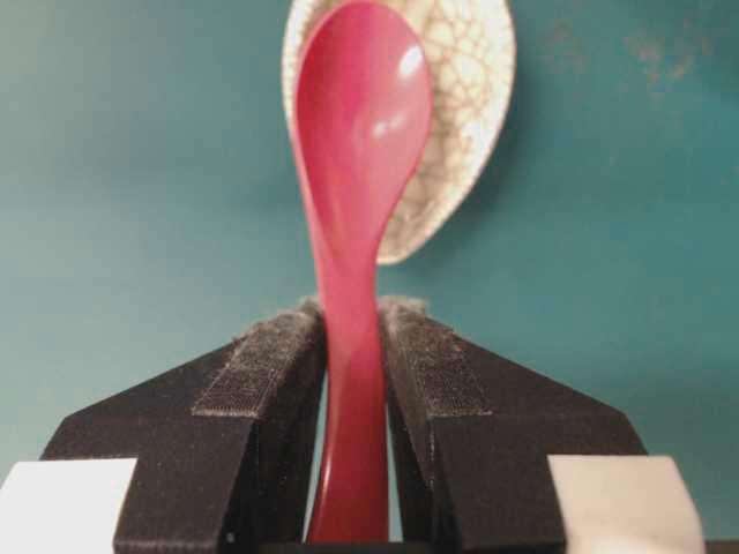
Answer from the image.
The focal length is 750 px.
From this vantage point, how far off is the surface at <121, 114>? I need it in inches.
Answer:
Approx. 8.5 in.
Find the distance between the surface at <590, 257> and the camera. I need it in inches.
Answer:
Approx. 10.0 in.
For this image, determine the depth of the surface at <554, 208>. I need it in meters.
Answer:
Approx. 0.248 m.
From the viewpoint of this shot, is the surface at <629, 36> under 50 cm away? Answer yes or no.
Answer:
Yes.
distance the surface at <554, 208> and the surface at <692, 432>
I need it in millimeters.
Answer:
Approx. 99 mm.
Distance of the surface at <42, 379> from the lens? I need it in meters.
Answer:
Approx. 0.224 m.
